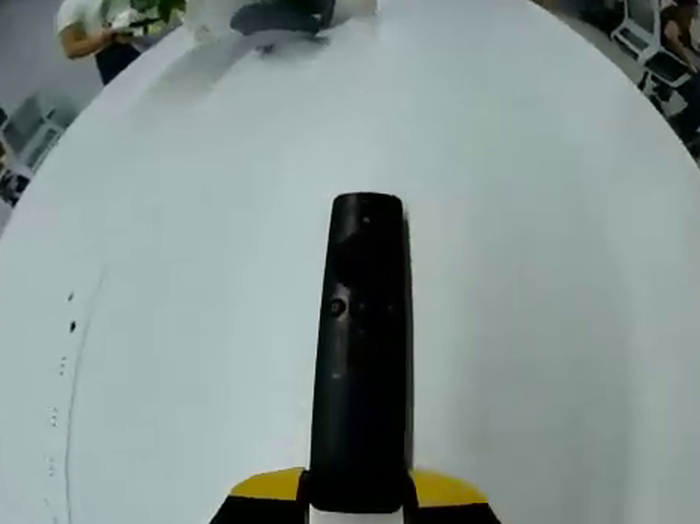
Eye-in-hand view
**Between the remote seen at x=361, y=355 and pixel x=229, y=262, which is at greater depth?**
The farther one is pixel x=229, y=262.

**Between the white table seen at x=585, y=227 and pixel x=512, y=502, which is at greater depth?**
The farther one is the white table seen at x=585, y=227.

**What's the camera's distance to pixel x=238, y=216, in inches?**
The depth is 7.9 inches.

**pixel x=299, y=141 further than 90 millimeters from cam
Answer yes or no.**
Yes.

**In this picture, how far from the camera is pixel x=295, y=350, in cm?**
Maybe 15.0 centimeters.

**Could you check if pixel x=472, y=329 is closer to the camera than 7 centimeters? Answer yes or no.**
No.

